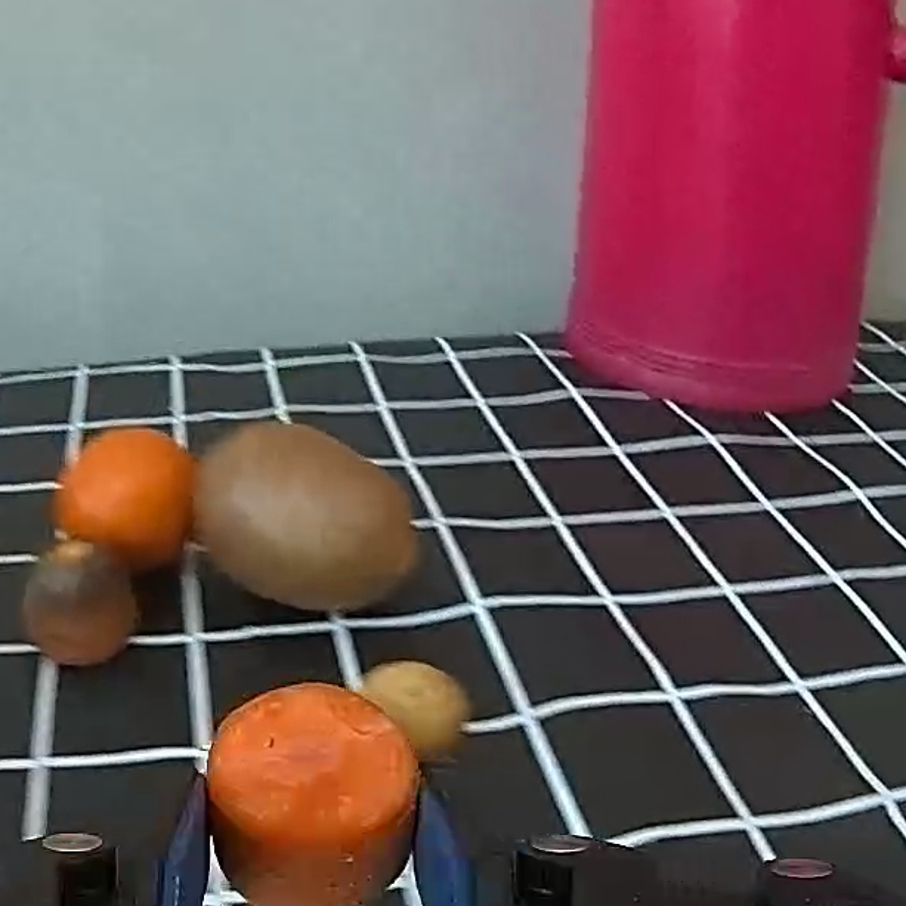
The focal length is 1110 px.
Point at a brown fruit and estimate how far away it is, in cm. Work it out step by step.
Position in the image: (311, 526)
Edge pixels: (201, 469), (410, 573)
Size in the image = √((410 - 201)² + (573 - 469)²) = 233 px
True size ≈ 6.2 cm
Depth = focal length × true size / size in the image = 1110 × 6.2 / 233 = 29.5 cm
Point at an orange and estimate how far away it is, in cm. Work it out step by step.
Position in the image: (121, 500)
Edge pixels: (71, 462), (189, 522)
Size in the image = √((189 - 71)² + (522 - 462)²) = 132 px
True size ≈ 3.9 cm
Depth = focal length × true size / size in the image = 1110 × 3.9 / 132 = 32.8 cm
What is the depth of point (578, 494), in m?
0.363
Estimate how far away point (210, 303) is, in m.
0.499
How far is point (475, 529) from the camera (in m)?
0.344
